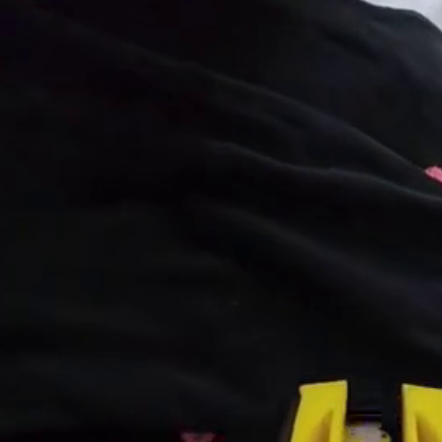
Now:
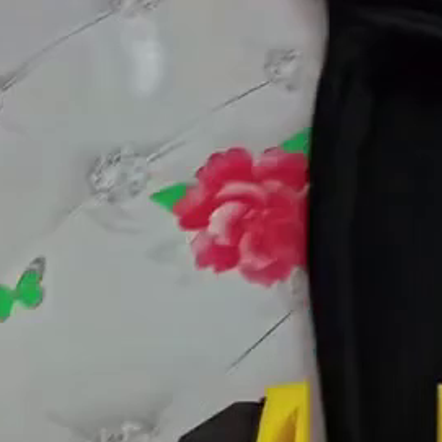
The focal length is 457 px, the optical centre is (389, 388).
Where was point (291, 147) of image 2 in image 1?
out of view
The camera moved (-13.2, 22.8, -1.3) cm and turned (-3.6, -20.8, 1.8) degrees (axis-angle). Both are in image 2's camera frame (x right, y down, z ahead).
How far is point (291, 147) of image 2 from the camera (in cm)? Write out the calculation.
Same point in image 1: out of view, so can't triangulate
Depth by eye ≈ 24.7 cm
